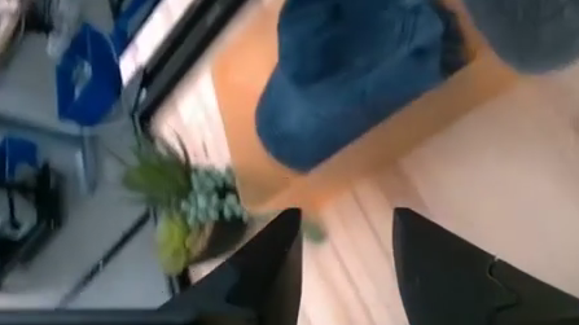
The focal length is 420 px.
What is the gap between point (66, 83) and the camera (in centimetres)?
287.9

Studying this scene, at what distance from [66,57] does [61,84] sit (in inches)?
8.54

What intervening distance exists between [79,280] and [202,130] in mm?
2405

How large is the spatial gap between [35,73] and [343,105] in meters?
3.834

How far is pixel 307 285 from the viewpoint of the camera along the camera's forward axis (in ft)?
1.236

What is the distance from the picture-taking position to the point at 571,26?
110 mm

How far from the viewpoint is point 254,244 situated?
0.084 m

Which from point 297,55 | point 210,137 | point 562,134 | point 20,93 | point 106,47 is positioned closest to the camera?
point 562,134

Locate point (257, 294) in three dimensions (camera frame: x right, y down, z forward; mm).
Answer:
(-5, 20, 64)

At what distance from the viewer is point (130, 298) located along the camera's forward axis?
2.152m

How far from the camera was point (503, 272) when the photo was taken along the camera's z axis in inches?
2.68

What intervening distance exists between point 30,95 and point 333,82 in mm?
3731

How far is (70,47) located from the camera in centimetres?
294.2

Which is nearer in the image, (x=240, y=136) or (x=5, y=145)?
(x=240, y=136)

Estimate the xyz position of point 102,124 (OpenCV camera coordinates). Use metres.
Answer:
(-1.215, -0.246, 2.795)

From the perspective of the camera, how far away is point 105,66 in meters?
2.703

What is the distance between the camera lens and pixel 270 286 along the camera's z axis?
0.066 m

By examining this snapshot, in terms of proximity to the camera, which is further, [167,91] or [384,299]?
[167,91]

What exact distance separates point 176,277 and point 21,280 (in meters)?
3.232

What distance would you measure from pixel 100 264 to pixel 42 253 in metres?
0.824

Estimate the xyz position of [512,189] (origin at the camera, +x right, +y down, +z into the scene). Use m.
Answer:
(0.154, 0.019, 0.282)

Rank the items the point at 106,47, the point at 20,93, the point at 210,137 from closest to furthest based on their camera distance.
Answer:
the point at 210,137 → the point at 106,47 → the point at 20,93

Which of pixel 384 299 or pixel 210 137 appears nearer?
pixel 384 299
